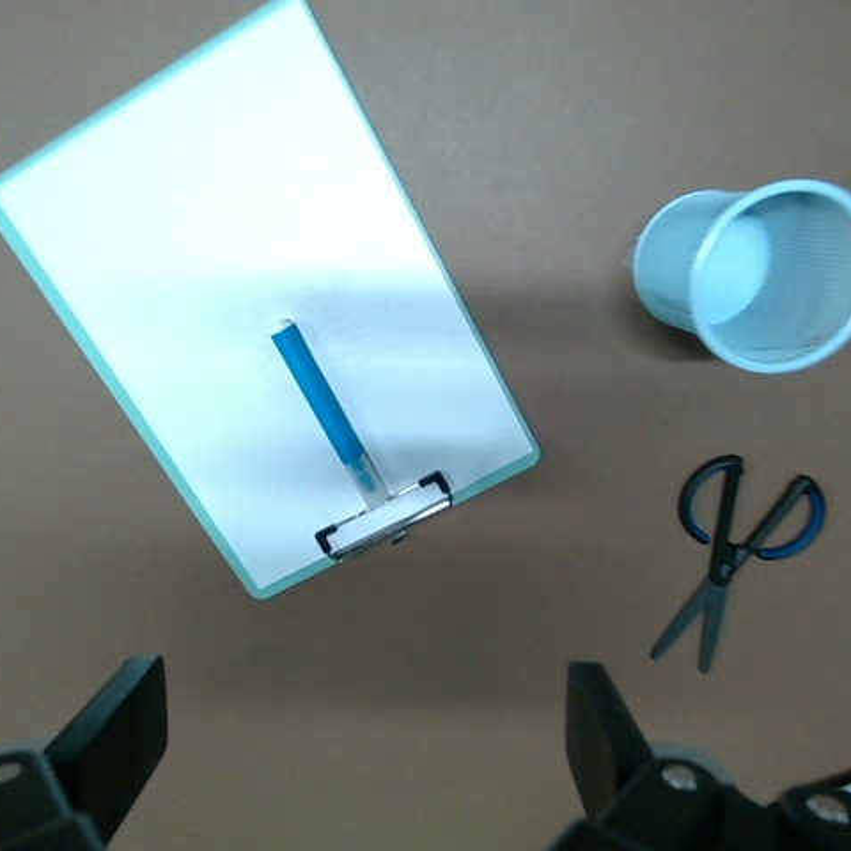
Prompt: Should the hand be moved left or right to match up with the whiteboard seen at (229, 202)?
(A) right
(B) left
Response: (B)

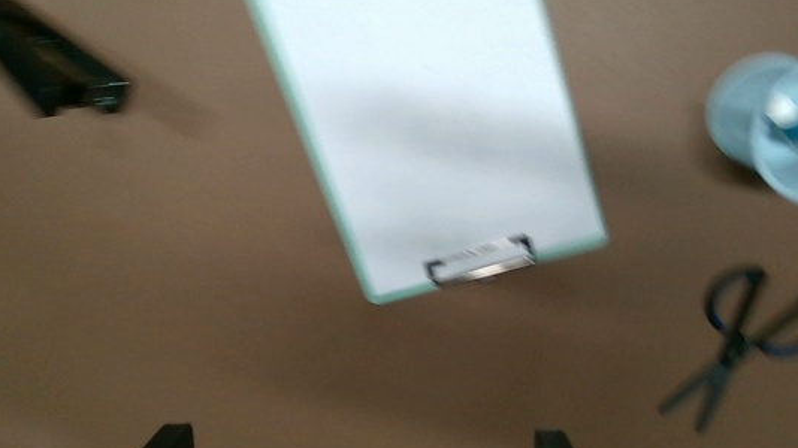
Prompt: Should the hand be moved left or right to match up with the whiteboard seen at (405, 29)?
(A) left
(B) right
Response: (B)

